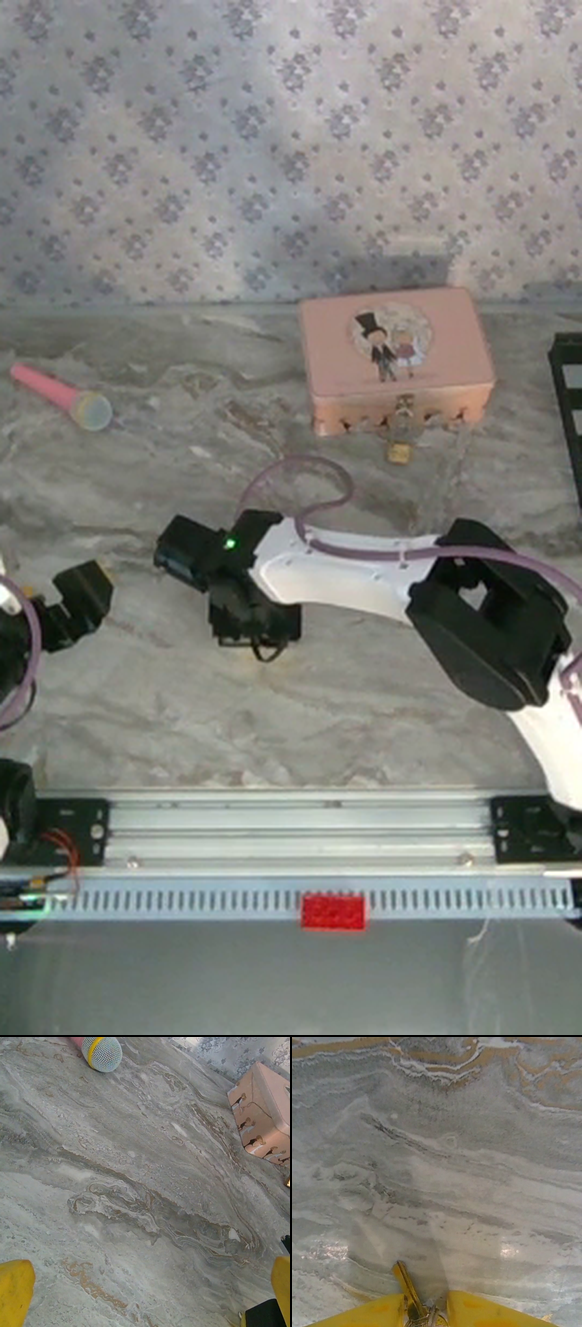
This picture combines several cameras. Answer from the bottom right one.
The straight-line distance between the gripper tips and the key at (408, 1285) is 1 cm.
